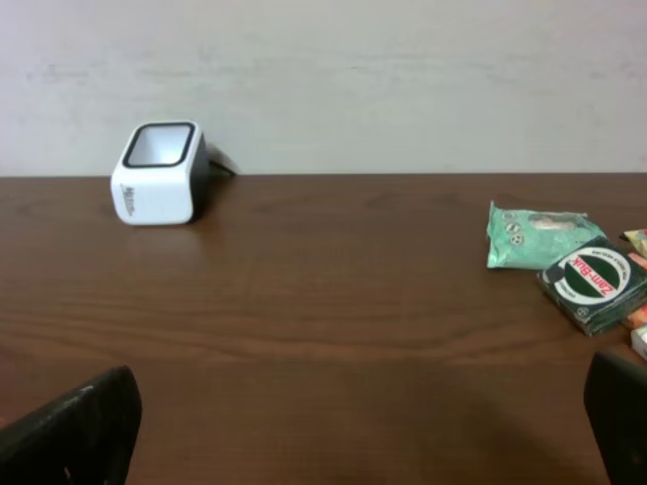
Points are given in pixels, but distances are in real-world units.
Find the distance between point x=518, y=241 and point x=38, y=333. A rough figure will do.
Approximately 43cm
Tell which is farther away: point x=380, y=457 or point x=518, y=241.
Point x=518, y=241
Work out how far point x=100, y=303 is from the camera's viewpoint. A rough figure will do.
Approximately 41cm
